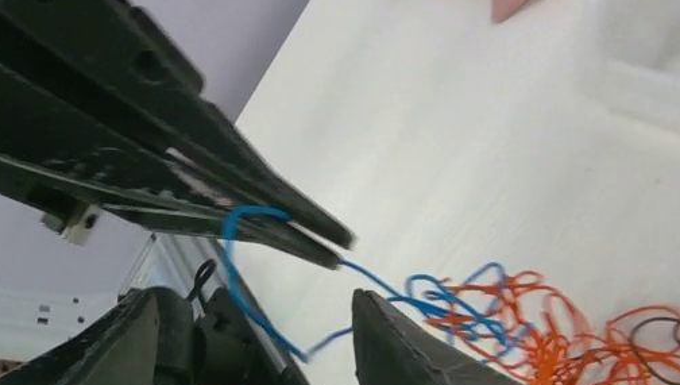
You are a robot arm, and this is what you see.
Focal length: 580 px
Does pixel 366,66 sit beyond the 37 centimeters mark from the camera? Yes or no?

Yes

Does pixel 101,64 sit beyond the 30 centimeters mark from the camera? Yes or no?

No

Does pixel 247,283 sit beyond the 100 centimeters mark from the camera? Yes or no?

No

Does pixel 528,374 sit beyond the 17 centimeters mark from the camera? Yes or no?

Yes

Does pixel 644,243 sit beyond the 30 centimeters mark from the camera? Yes or no?

Yes

Does pixel 182,143 sit beyond the 20 centimeters mark from the camera? Yes or no?

No

So how far away from us is pixel 649,322 in this picture? A rough figure will do.

It's about 35 centimeters away.

